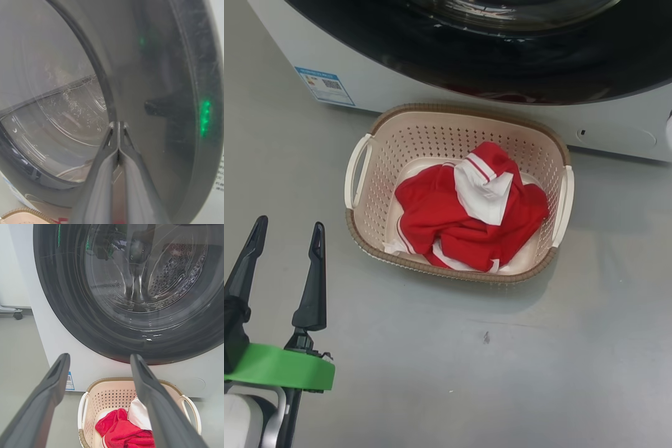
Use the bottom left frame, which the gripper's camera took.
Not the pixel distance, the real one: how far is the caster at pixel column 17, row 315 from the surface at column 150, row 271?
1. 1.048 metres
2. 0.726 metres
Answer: 1.
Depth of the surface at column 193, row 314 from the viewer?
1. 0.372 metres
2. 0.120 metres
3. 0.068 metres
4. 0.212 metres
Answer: 1.
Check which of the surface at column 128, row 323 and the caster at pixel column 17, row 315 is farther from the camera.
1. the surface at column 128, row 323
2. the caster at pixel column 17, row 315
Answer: 2.
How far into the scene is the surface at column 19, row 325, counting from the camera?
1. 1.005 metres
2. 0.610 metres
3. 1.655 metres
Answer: 1.
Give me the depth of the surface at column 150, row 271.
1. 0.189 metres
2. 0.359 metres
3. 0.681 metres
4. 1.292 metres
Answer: 2.
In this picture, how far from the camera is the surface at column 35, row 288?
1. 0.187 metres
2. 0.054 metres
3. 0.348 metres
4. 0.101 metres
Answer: 3.
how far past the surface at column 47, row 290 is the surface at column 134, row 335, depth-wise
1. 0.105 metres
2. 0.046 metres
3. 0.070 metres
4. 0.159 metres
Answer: 3.
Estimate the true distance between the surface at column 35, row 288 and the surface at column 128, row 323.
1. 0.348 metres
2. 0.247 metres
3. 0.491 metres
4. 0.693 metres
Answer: 2.
